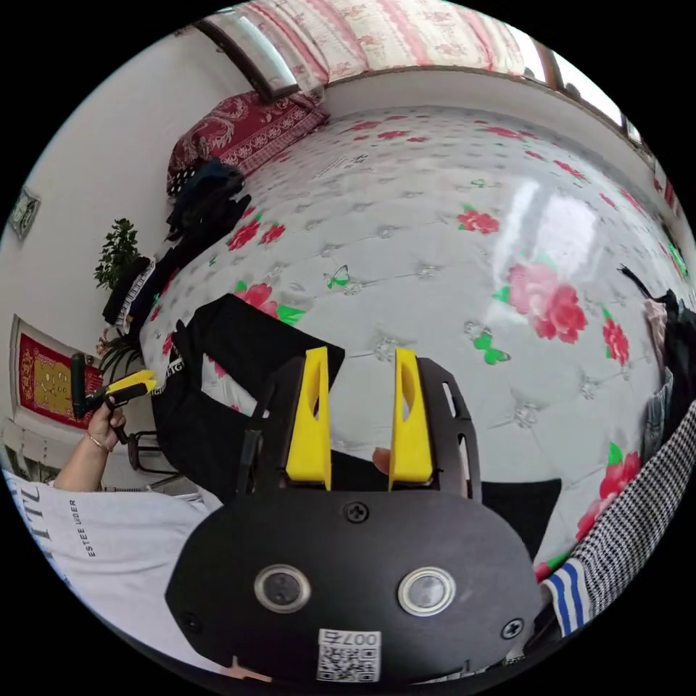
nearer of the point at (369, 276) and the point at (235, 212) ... The point at (369, 276).
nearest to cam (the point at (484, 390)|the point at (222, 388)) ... The point at (484, 390).
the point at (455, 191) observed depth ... 36.0 cm.
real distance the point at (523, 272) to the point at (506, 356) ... 16.8 cm.
